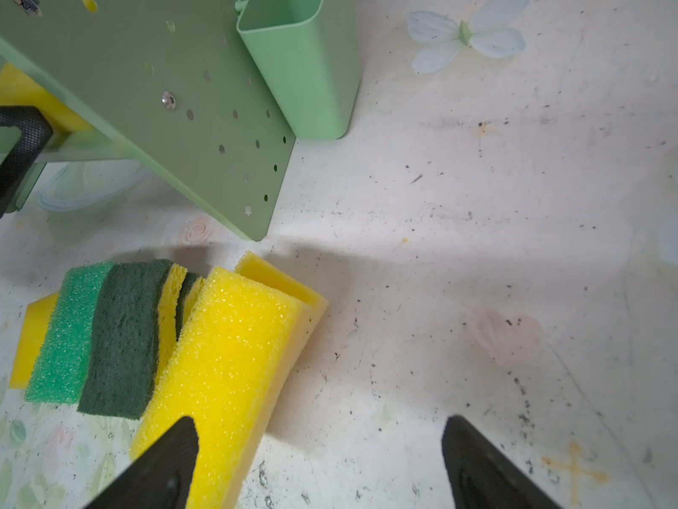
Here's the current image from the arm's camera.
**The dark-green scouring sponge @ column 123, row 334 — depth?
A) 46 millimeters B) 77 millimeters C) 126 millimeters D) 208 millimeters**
D)

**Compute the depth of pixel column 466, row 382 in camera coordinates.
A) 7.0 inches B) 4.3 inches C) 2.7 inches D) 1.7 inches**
A)

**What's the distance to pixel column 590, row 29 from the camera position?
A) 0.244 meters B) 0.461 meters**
A)

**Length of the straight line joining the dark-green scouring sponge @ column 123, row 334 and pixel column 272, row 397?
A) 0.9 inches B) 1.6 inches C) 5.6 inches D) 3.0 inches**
C)

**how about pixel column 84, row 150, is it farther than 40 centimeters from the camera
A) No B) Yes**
A)

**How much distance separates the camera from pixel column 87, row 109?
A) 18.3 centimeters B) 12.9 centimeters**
B)

